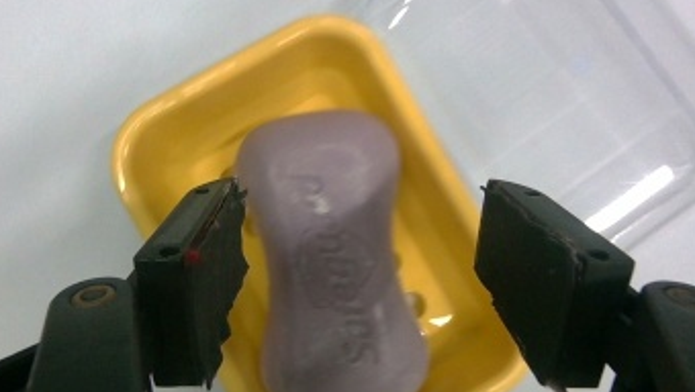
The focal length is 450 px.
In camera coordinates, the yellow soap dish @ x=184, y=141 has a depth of 145 mm.
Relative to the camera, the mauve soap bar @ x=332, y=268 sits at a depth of 121 mm.
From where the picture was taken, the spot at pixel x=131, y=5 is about 165 mm away.
